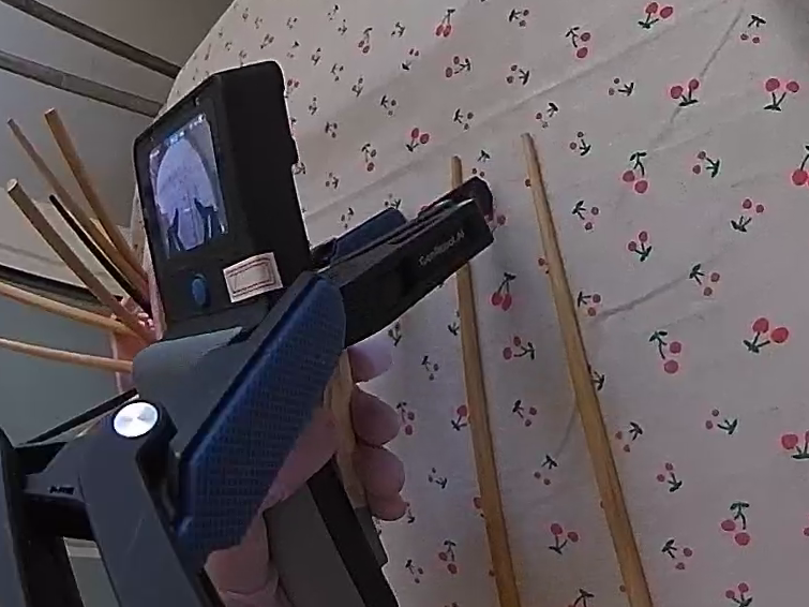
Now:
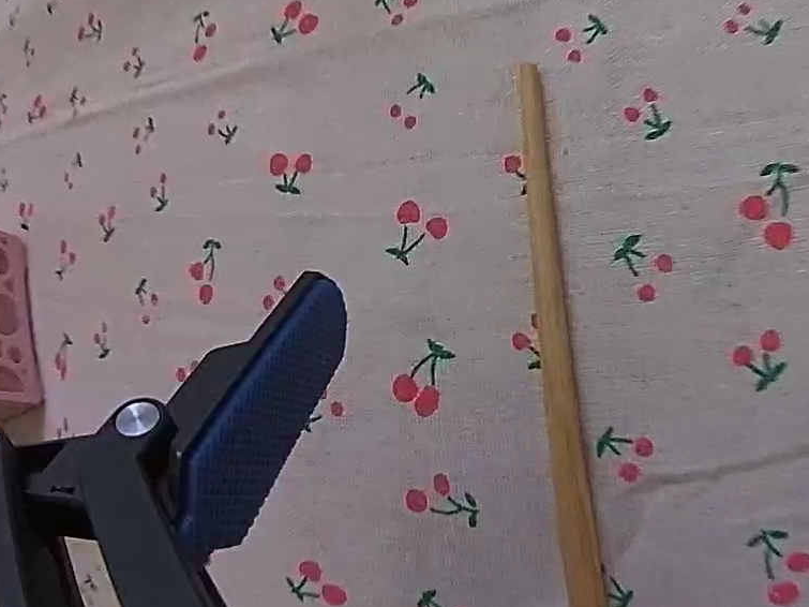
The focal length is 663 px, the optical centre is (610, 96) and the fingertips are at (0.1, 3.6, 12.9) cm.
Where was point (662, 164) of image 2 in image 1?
[588, 166]
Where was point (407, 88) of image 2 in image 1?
[477, 158]
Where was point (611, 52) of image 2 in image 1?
[560, 118]
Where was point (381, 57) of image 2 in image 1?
[462, 146]
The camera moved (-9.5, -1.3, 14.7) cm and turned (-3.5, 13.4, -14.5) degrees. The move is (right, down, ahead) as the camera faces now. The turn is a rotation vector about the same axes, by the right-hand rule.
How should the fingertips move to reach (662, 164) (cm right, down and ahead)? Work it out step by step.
In image 1: (588, 166)
Lens distortion: small
Without the rotation = (588, 166) rotated by (3.5, -13.4, 14.5) degrees = (418, 99)
Parallax in x = 418 − 662 = -244 px
Pixels from centre = 418 − 610 = -192 px
Depth = (focal length × move right − pixels from centre × move ahead) / parallax = (663 × (-9.5) − (-192) × 14.7) / (-244) = (-6298.5 − (-2822.4)) / (-244) = -3476.1 / (-244) = 14.2 cm
Right of the camera = (x − centre x) × depth / focal length = (662 − 610) × 14.2 / 663 = 1.1 cm
Down from the camera = (y − centre y) × depth / focal length = (164 − 96) × 14.2 / 663 = 1.5 cm
From the fingertips = (right, down, depth) − fingertips = (1.1, 1.5, 14.2) − (0.1, 3.6, 12.9) = (1.0, -2.1, 1.3) cm
Between the fingers? no
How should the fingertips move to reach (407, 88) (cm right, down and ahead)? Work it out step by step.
In image 1: (477, 158)
Lens distortion: small
Without the rotation = (477, 158) rotated by (3.5, -13.4, 14.5) degrees = (299, 62)
Parallax in x = 299 − 407 = -108 px
Pixels from centre = 299 − 610 = -311 px
Depth = (focal length × move right − pixels from centre × move ahead) / parallax = (663 × (-9.5) − (-311) × 14.7) / (-108) = (-6298.5 − (-4571.7)) / (-108) = -1726.8 / (-108) = 16.0 cm
Right of the camera ≈ -5.1 cm
Down from the camera ≈ -0.2 cm
From the fingertips = (right, down, depth) − fingertips = (-5.1, -0.2, 16.0) − (0.1, 3.6, 12.9) = (-5.2, -3.8, 3.1) cm
Between the fingers? no
